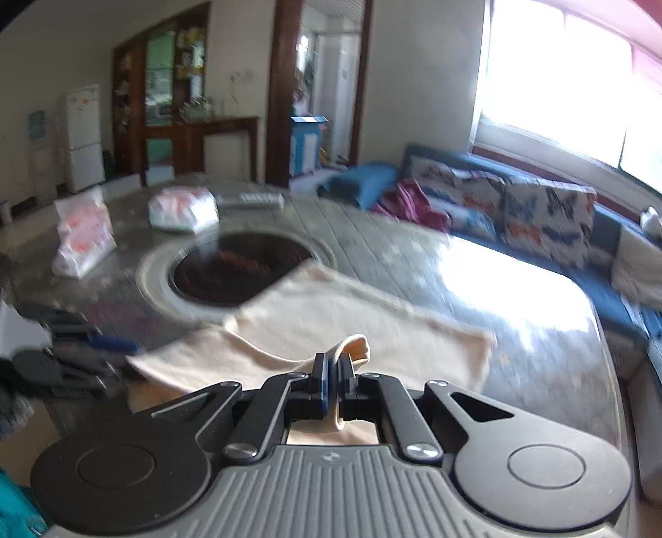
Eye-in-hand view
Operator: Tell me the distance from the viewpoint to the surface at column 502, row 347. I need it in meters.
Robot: Roughly 0.348 meters.
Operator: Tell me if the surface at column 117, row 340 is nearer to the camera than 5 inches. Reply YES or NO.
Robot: NO.
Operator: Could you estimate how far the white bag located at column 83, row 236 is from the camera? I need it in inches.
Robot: Roughly 15.4 inches.
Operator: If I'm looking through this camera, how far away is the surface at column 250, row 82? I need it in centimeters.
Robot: Roughly 211.6 centimeters.
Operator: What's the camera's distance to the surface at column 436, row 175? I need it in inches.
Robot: Roughly 65.2 inches.
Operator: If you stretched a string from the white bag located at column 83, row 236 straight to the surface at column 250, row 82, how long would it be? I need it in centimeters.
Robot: Roughly 239.5 centimeters.
